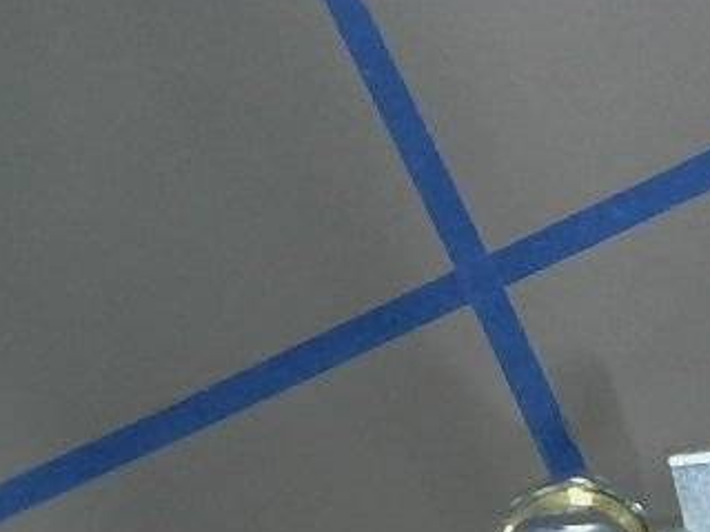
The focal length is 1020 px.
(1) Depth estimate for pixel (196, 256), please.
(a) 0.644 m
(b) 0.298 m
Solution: b
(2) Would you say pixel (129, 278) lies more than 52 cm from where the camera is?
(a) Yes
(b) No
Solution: b
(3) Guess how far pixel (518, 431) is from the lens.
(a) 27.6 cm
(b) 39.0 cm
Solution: a
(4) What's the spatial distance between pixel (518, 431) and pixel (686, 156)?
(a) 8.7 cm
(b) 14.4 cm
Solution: a
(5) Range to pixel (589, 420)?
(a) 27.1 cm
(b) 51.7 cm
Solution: a
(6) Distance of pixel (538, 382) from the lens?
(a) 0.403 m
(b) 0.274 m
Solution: b
